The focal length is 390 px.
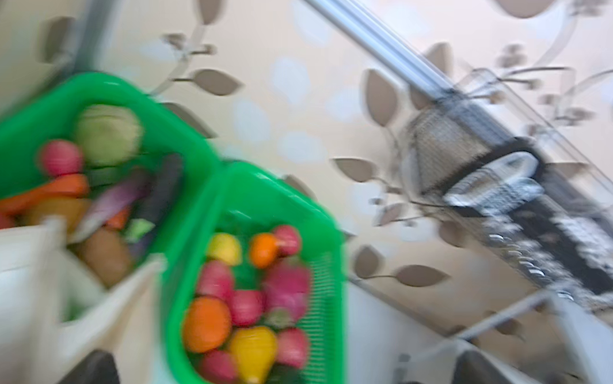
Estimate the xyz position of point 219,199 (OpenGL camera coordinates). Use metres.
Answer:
(-0.140, -0.009, -0.611)

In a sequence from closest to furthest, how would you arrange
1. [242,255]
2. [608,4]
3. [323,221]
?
[608,4], [242,255], [323,221]

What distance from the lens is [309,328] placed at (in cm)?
66.3

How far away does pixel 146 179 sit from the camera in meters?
0.580

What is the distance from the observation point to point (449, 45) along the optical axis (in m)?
0.553

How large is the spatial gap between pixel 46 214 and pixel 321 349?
43.1 cm

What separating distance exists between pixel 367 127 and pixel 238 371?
395 mm

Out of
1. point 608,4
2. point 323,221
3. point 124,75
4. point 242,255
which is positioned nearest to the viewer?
point 608,4

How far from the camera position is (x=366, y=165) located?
2.285 feet

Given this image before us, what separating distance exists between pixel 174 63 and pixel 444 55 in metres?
0.417

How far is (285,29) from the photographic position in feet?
1.810

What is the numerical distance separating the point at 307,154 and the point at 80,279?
1.287 ft

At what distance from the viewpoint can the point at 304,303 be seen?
24.36 inches

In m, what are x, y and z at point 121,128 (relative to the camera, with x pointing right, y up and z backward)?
(-0.286, 0.092, -0.571)

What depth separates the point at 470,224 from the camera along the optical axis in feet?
1.833

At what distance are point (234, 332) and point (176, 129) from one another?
320mm

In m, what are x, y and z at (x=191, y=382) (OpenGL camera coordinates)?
(-0.130, -0.197, -0.445)

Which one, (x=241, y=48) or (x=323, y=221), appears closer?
(x=241, y=48)

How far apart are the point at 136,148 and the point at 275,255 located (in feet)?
0.956

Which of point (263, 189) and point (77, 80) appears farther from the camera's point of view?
point (263, 189)

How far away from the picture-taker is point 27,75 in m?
0.475

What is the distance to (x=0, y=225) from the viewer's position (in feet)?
1.388

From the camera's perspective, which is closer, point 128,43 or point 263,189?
point 128,43
